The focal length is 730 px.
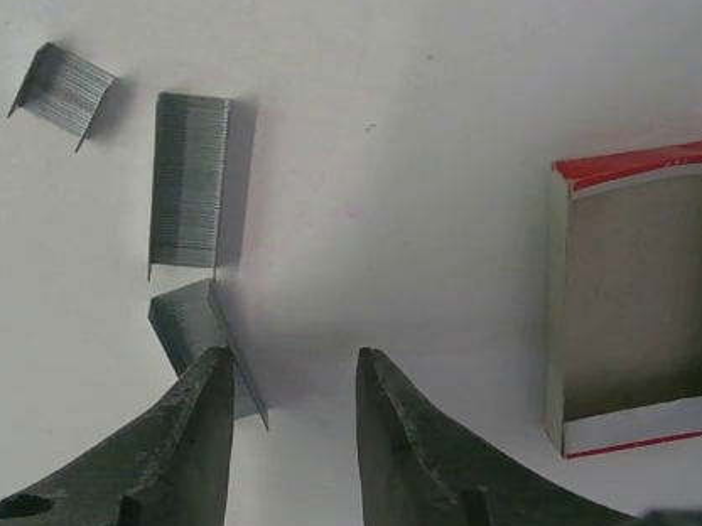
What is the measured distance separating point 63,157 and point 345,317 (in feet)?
0.210

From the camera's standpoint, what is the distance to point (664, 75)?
0.455 feet

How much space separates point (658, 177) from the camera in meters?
0.144

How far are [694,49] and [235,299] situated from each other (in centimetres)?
9.9

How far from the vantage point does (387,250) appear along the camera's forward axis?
0.147 metres

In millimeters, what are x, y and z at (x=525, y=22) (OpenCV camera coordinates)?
(30, -42, 131)

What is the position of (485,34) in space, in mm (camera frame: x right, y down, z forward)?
(23, -40, 130)

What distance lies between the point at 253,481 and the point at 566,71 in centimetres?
11.2

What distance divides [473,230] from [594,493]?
0.276 feet

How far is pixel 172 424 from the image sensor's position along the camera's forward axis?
0.098 metres

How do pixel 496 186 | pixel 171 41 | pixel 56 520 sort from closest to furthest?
1. pixel 56 520
2. pixel 171 41
3. pixel 496 186

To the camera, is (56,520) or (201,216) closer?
(56,520)

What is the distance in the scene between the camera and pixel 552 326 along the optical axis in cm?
15.8

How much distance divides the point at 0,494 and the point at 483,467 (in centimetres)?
12.6

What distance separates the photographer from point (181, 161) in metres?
0.132

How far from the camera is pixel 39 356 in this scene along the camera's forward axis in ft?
0.479

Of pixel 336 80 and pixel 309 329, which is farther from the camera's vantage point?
pixel 309 329

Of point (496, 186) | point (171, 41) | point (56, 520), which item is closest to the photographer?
point (56, 520)

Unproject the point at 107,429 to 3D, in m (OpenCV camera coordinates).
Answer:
(-0.054, 0.037, 0.156)

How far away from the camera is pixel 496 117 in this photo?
138mm

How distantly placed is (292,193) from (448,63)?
0.037 metres

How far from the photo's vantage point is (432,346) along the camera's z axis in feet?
0.521

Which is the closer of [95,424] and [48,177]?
[48,177]
